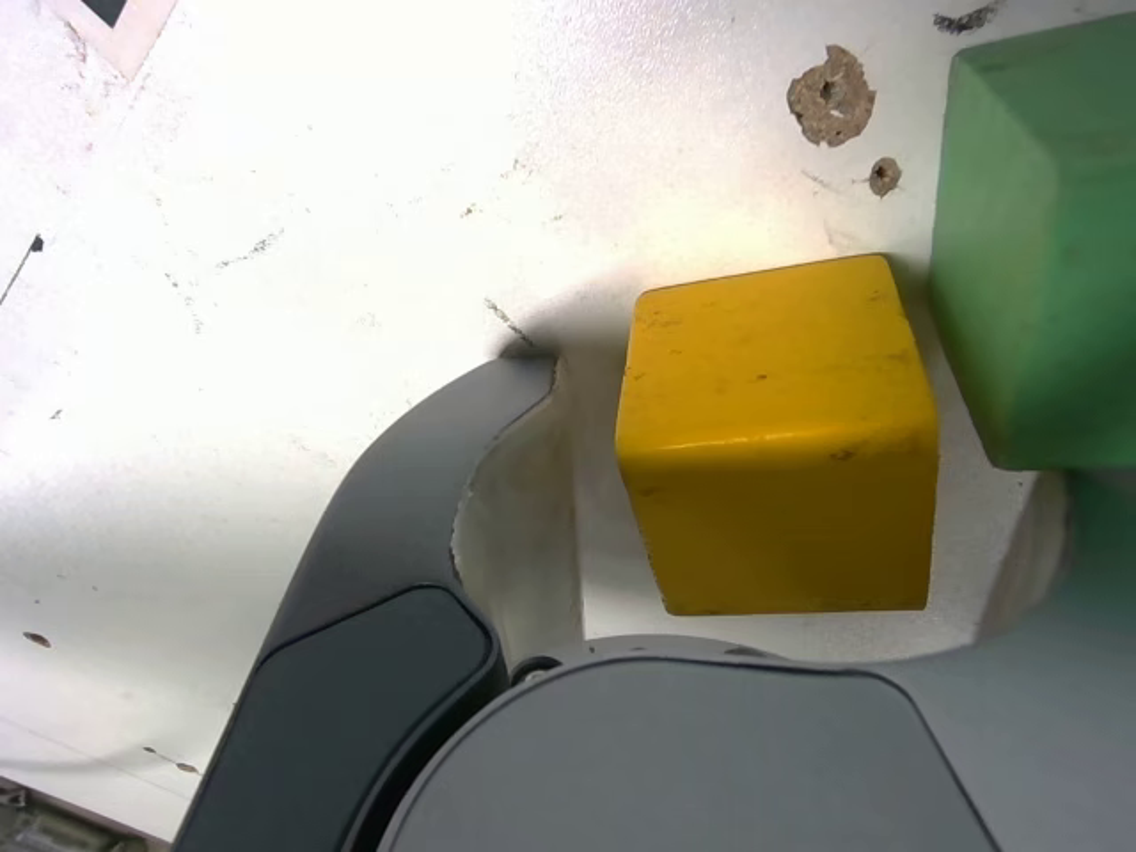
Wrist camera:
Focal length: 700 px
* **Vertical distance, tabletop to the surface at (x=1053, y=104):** 23mm
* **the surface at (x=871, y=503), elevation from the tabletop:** 40mm
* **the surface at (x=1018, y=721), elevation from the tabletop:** 76mm
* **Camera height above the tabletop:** 106mm
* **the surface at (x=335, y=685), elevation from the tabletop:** 78mm
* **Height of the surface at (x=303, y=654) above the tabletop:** 75mm
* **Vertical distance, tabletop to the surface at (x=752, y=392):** 30mm
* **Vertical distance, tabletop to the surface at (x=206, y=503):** 0mm
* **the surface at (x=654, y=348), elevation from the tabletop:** 17mm
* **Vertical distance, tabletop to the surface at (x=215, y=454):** 0mm
